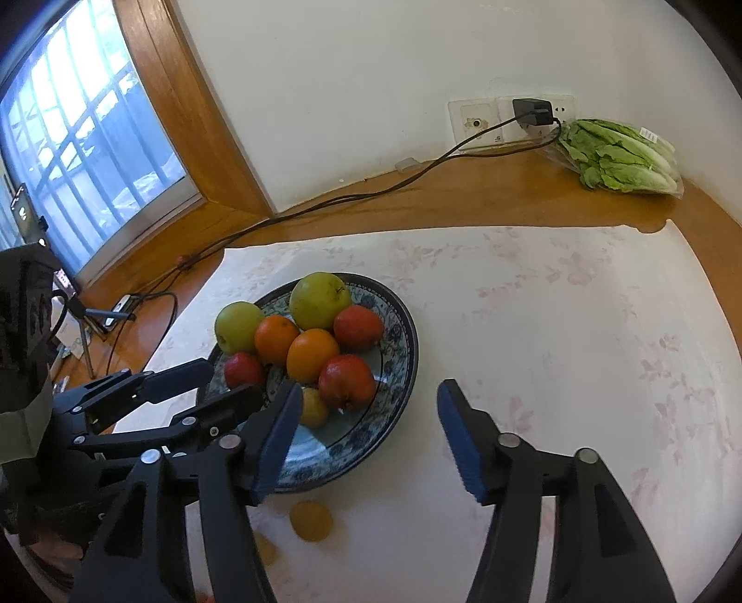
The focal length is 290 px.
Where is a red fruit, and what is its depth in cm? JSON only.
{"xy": [346, 380], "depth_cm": 15.0}
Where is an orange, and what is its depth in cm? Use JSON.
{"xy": [277, 333], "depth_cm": 18.7}
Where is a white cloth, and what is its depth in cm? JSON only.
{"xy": [596, 337], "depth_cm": 14.5}
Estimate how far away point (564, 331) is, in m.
0.158
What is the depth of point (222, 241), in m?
0.445
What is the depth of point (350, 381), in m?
0.150
